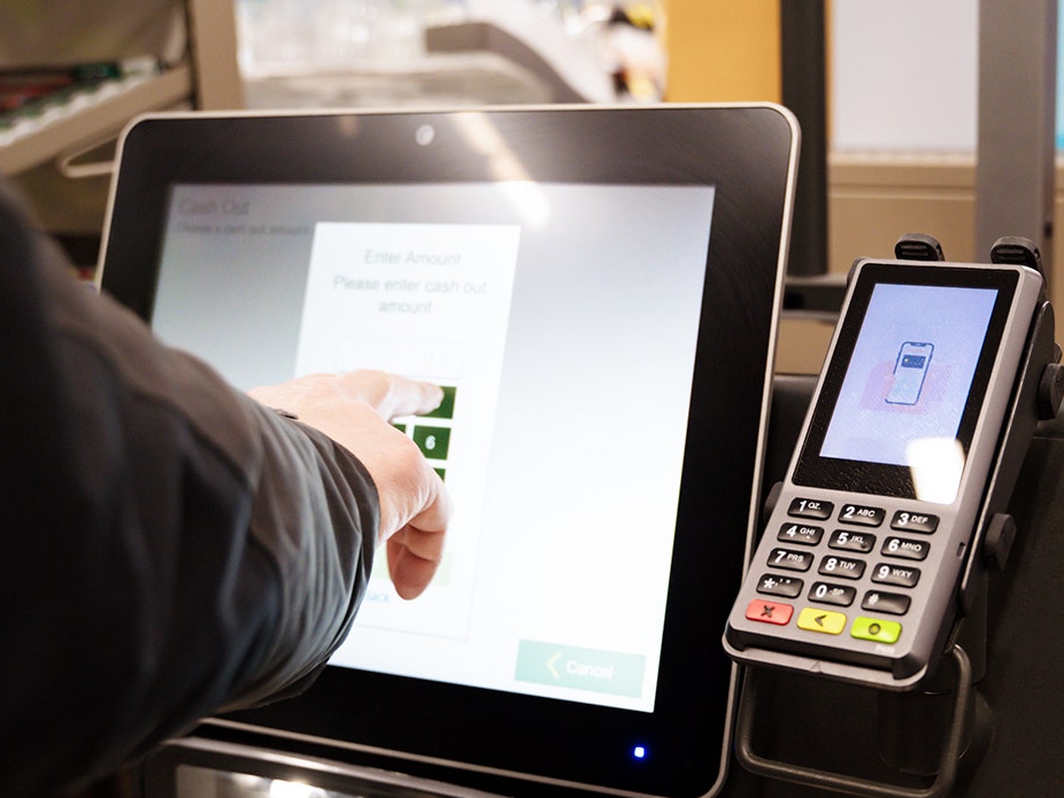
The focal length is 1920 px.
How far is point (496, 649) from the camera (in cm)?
85.4
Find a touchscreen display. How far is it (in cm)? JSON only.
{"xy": [516, 393], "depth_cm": 86.7}
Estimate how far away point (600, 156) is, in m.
0.876
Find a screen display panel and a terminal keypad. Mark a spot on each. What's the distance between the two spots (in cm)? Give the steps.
Screen display panel: pixel (531, 408), depth ≈ 86.3 cm
Terminal keypad: pixel (843, 566), depth ≈ 73.7 cm
Offset in the image plane ≈ 13.3 cm
Depth offset = 86.3 − 73.7 = 12.6 cm
Straight-line distance = √(offset in the image plane² + depth offset²) = √(13.3² + 12.6²) = 18.3 cm
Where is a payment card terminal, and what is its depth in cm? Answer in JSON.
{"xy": [891, 474], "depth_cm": 75.5}
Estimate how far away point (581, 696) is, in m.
0.832
